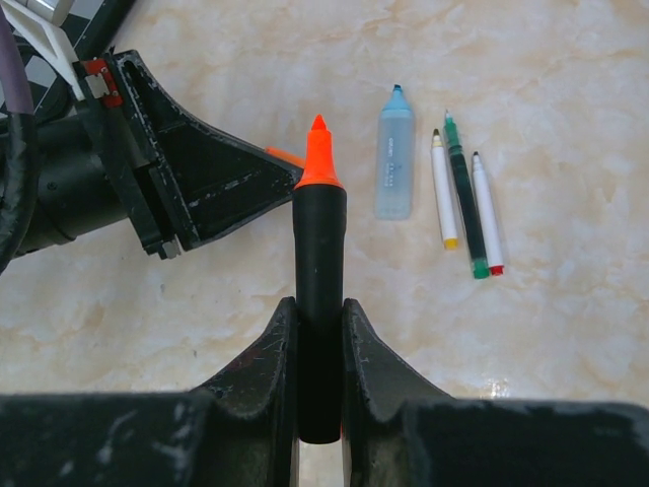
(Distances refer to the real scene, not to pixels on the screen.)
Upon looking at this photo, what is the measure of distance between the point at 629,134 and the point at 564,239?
0.285ft

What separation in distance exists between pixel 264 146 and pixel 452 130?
14.1 centimetres

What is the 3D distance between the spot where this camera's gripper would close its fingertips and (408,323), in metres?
0.148

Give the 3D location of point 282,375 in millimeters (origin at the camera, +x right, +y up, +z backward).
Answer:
(-8, -25, -83)

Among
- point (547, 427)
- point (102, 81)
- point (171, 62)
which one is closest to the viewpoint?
point (547, 427)

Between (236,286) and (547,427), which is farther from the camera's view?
(236,286)

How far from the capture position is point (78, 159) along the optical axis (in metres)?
0.206

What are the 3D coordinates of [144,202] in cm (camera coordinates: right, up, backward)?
(-8.5, 1.9, -21.0)

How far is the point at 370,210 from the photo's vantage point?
309 mm

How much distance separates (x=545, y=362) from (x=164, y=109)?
25.5cm

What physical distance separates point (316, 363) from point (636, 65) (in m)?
0.322

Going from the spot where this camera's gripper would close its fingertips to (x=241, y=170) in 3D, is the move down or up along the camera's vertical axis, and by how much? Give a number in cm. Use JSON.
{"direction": "up", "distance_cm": 6.2}

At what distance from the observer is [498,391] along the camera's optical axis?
0.261 m

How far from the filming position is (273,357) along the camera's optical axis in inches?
3.63

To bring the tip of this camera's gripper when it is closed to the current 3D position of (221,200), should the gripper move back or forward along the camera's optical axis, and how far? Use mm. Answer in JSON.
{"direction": "forward", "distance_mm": 95}

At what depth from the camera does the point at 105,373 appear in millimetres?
318

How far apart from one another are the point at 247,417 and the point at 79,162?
0.660 feet

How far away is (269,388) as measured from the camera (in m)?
0.075

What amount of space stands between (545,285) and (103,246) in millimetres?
322

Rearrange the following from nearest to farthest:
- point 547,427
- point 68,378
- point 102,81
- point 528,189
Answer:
1. point 547,427
2. point 102,81
3. point 528,189
4. point 68,378

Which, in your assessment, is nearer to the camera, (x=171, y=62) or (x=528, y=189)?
(x=528, y=189)

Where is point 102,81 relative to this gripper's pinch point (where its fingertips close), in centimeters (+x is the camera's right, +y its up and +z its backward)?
(-9.5, 9.1, -4.0)

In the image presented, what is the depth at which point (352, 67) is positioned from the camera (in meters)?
0.344

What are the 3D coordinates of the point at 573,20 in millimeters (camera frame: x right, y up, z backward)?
(184, 164, -316)

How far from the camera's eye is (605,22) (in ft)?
1.018

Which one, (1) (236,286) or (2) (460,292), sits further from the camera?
(1) (236,286)

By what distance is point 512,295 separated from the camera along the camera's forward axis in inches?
10.79
